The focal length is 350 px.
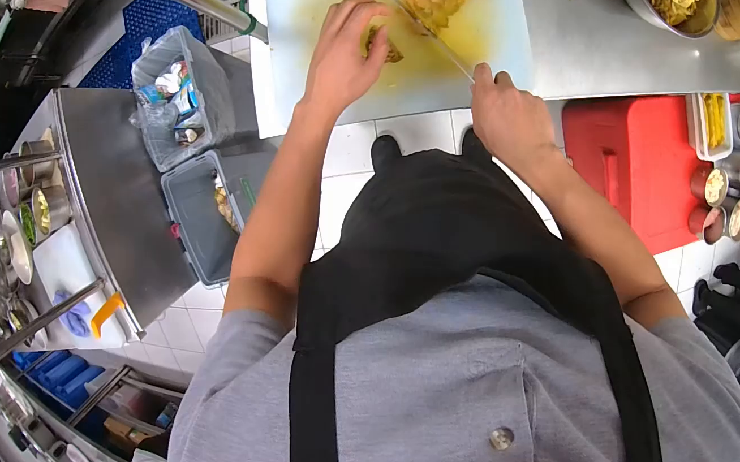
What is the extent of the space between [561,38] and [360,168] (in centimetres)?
100.2

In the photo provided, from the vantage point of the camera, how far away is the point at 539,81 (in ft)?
1.475

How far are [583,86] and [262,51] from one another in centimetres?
51.8

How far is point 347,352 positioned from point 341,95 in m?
0.271

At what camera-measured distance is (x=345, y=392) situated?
18.6cm

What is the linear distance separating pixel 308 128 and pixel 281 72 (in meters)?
0.171

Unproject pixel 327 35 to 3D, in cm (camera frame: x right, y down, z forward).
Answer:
(-5.5, -21.2, 34.1)

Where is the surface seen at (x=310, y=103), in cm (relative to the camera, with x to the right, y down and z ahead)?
(-7.0, -14.0, 36.9)

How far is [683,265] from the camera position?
4.348 feet

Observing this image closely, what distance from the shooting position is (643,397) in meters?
0.142

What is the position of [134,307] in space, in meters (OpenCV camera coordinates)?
(-0.604, 0.217, 0.723)

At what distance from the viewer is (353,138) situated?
4.308ft

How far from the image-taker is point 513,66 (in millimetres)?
427

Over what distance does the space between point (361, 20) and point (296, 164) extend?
173 mm

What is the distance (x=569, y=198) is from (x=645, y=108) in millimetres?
677

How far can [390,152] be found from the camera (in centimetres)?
131.7

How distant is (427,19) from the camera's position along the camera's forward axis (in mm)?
417

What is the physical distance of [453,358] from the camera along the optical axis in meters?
0.192
